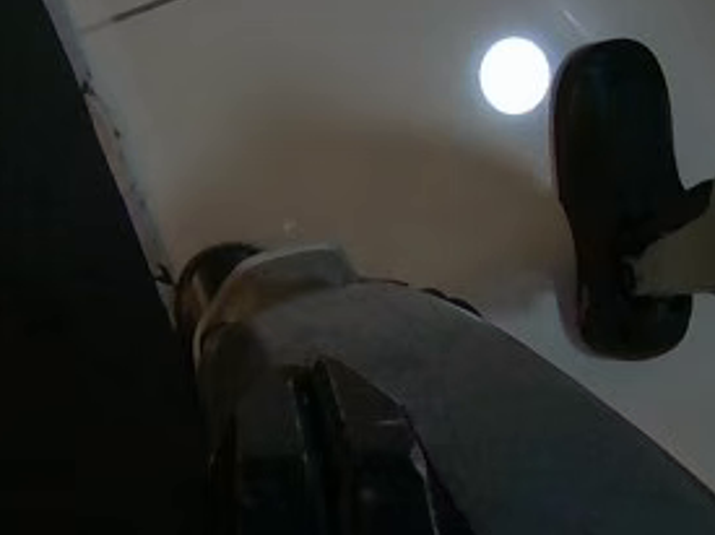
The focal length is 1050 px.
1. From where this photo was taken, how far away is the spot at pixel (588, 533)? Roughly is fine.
0.13 m
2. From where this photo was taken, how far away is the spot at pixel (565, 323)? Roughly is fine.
0.64 m
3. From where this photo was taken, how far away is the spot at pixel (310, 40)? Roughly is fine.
0.59 m
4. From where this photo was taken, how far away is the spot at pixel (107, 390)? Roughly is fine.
0.55 m
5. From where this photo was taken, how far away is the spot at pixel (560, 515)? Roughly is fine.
0.13 m
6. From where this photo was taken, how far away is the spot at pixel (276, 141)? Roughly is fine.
0.59 m
